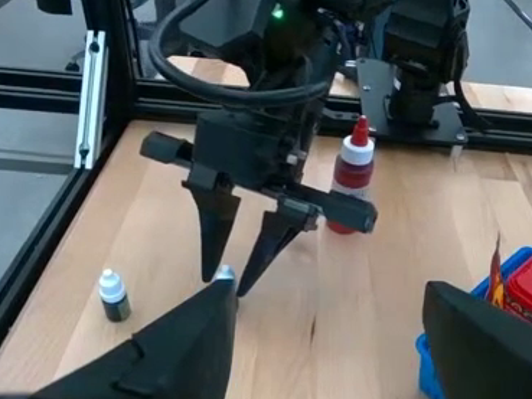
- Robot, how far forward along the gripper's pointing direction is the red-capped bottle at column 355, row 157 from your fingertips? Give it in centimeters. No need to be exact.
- Along the tool axis, the red-capped bottle at column 355, row 157 sits beyond the tool tip by 30 centimeters.
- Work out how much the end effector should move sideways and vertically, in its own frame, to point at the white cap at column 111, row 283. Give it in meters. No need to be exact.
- The alignment correction needed for the white cap at column 111, row 283 in the tool frame is 0.14 meters to the left and 0.11 meters down.
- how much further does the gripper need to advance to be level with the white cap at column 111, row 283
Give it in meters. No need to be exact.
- Moving straight along its axis, the tool tip reaches the level of the white cap at column 111, row 283 after 0.21 meters.
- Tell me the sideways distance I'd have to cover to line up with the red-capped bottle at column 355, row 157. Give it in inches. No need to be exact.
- Laterally, the red-capped bottle at column 355, row 157 lies away from the gripper tips by 2 inches to the right.
